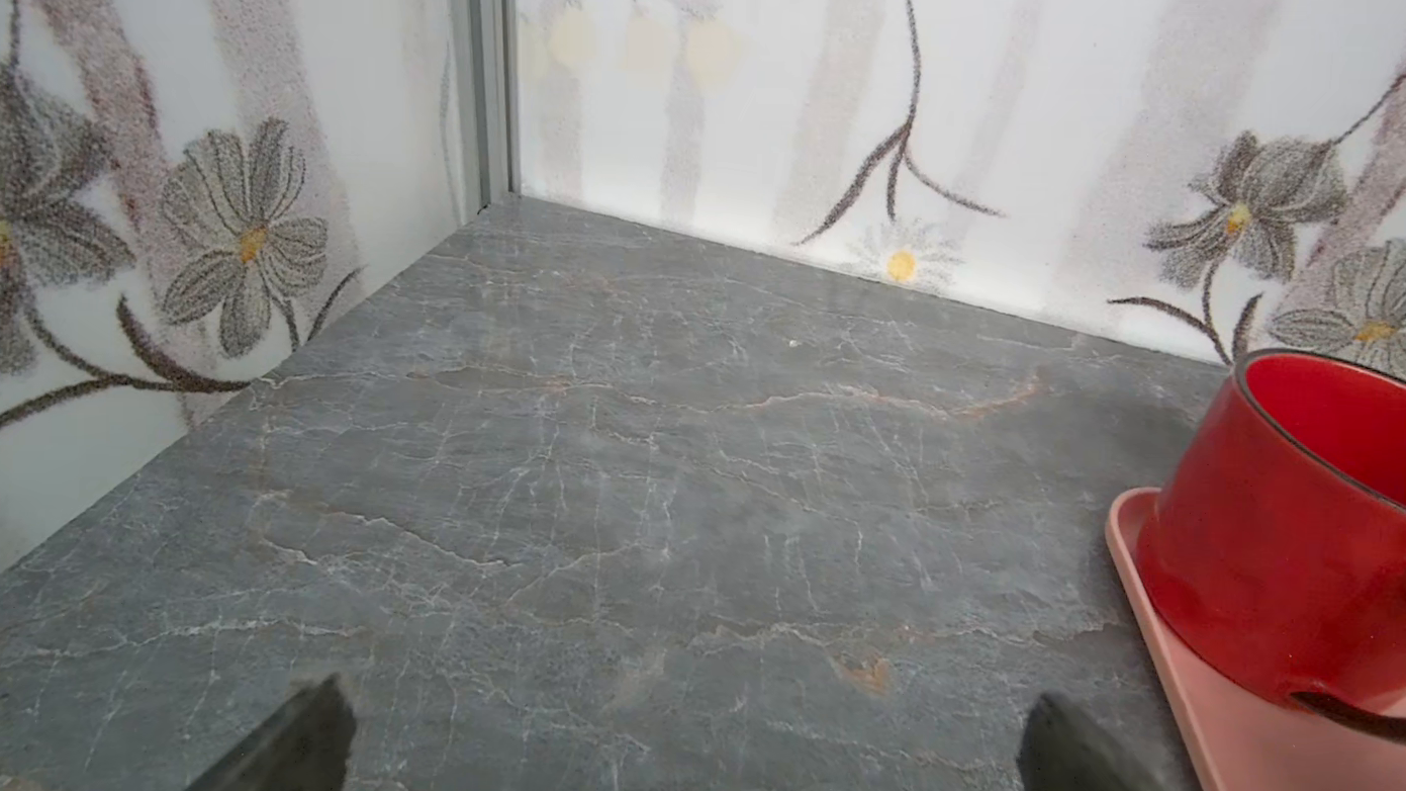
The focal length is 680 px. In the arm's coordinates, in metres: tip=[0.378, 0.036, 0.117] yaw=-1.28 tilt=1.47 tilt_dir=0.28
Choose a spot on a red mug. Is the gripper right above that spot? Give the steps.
Red mug: at (1357, 527)
Going straight down, the gripper lands: below the image
Gap right in the image ≈ 0.197 m
Gap up in the image ≈ 0.079 m
Image right, in the arm's axes = (cos(yaw), sin(yaw)) = (cos(-1.28), sin(-1.28)) = (0.287, -0.958)
Image up, in the arm's axes = (-sin(yaw), cos(yaw)) = (0.958, 0.287)
Move = gap right · image right + gap up · image up = 0.197 · (0.287, -0.958) + 0.079 · (0.958, 0.287) = (0.132, -0.166) m
Goal = tip + move = (0.378, 0.036) + (0.132, -0.166) = (0.510, -0.130) m
Length of the move = √(0.132² + (-0.166)²) = 0.212 m
Lined up (within 0.02 m)? 0.212 ≥ 0.02, so no
